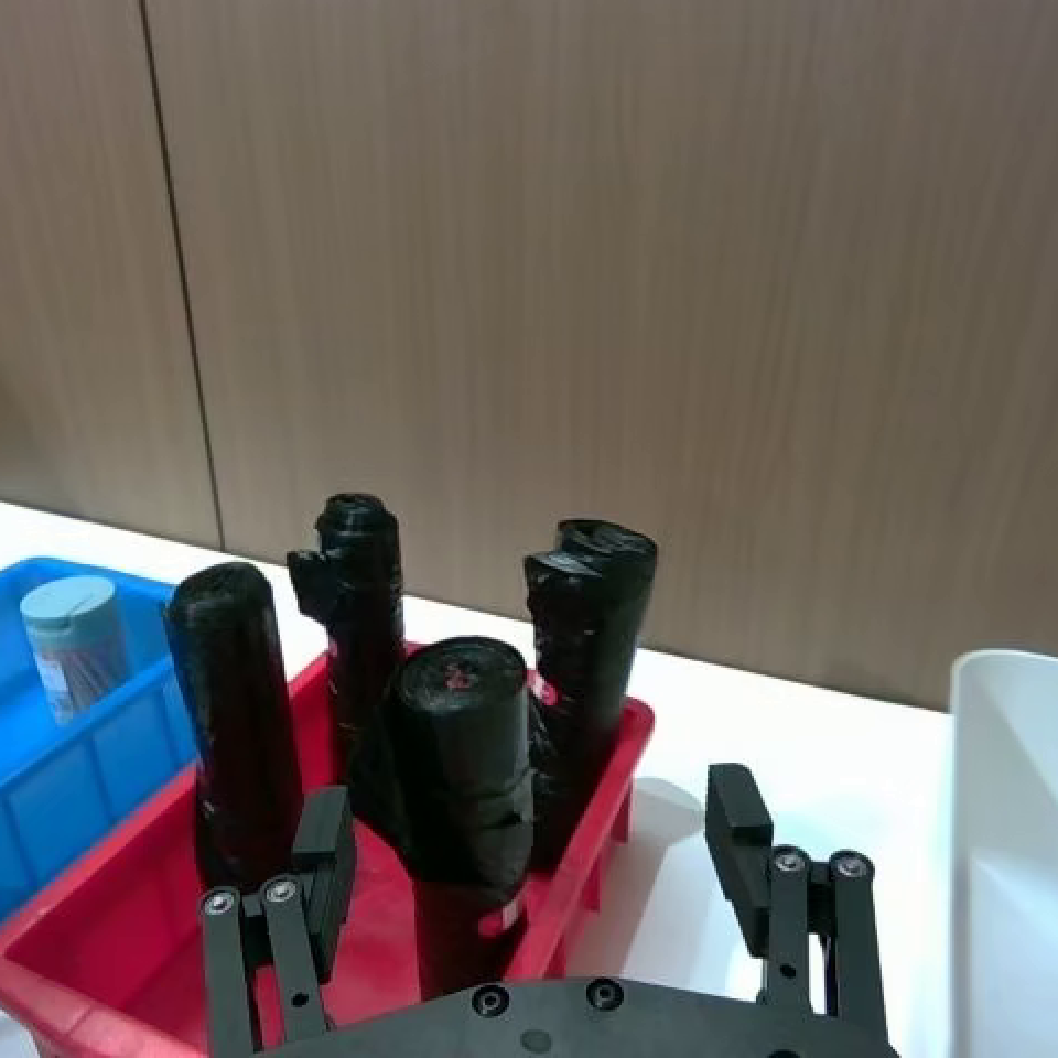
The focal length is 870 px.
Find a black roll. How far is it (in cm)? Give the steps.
Position in the image: (221, 629)
Opposite edges: (195, 731), (289, 719)
Size in the image = √((289 − 195)² + (731 − 719)²) = 95 px
Actual size ≈ 3.6 cm
Depth = focal length × actual size ÷ size in the image = 870 × 3.6 ÷ 95 = 33.0 cm
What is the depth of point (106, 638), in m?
0.489
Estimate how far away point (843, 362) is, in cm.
48.2
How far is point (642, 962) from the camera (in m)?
0.372
